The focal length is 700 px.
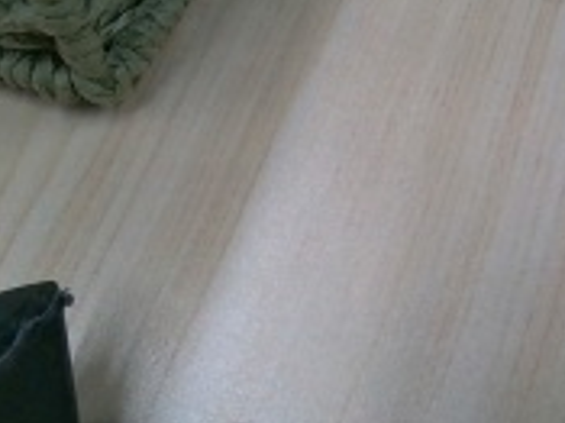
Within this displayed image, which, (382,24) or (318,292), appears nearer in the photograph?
(318,292)

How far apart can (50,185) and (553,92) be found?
88mm

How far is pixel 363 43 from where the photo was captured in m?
0.131

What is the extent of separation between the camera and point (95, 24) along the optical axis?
4.48 inches

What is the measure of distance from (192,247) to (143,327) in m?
0.015

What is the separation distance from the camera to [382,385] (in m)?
0.098

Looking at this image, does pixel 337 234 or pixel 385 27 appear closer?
pixel 337 234

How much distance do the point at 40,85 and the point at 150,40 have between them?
2.0cm

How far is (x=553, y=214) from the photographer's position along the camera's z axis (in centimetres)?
11.0

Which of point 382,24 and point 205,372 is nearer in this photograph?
point 205,372

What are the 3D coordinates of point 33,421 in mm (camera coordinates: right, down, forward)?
(-27, 23, 77)

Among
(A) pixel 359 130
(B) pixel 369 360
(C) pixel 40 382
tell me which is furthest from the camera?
(A) pixel 359 130

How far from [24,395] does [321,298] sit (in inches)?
1.80

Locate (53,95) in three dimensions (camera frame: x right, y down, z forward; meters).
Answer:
(-0.039, -0.020, 0.125)

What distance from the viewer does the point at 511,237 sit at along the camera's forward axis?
4.28 inches

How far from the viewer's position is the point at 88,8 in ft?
0.370

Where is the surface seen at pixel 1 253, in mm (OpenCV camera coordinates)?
(-43, 7, 113)

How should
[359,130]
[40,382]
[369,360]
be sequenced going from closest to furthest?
[40,382] < [369,360] < [359,130]

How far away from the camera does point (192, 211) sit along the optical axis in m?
0.115

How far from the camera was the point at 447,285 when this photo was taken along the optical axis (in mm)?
105

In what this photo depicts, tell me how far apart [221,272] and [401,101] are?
4.4 cm

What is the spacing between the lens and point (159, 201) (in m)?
0.116
